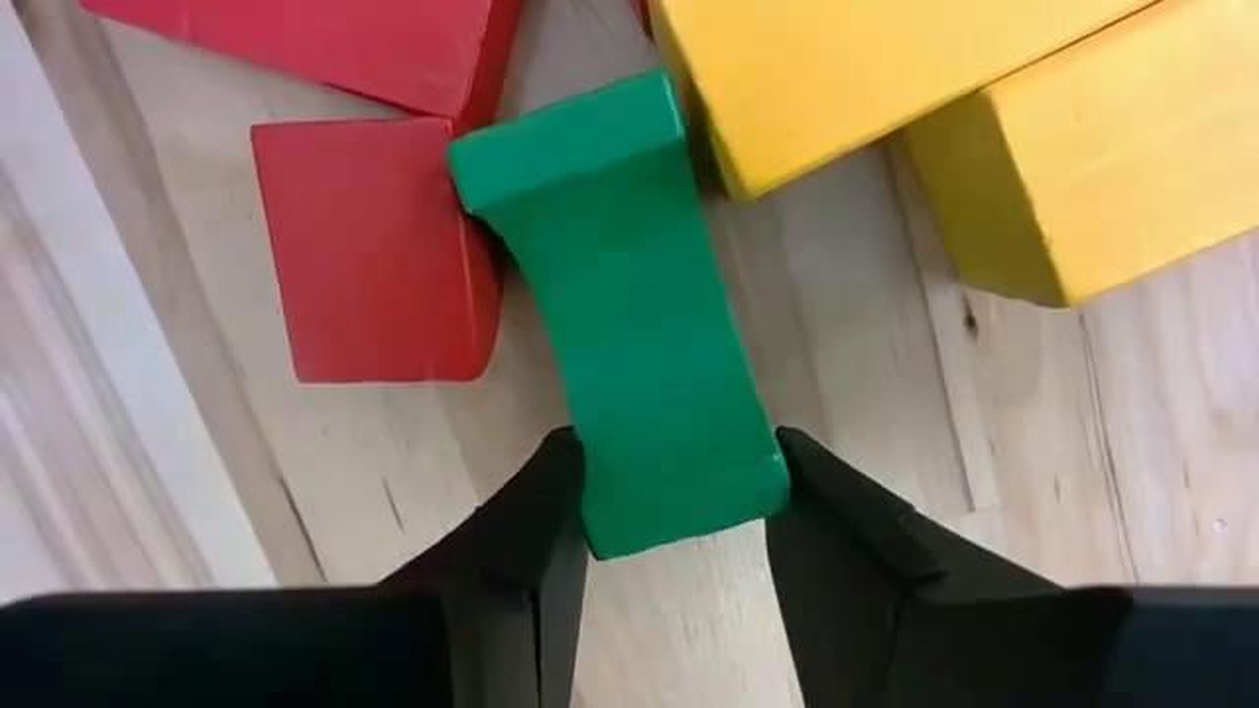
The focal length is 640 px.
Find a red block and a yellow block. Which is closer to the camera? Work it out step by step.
Red block: at (386, 274), depth ≈ 9.6 cm
Yellow block: at (819, 71), depth ≈ 7.5 cm
Depths: 7.5 < 9.6
Answer: yellow block
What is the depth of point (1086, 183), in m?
0.08
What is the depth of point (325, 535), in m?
0.13
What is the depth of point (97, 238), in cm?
11.8
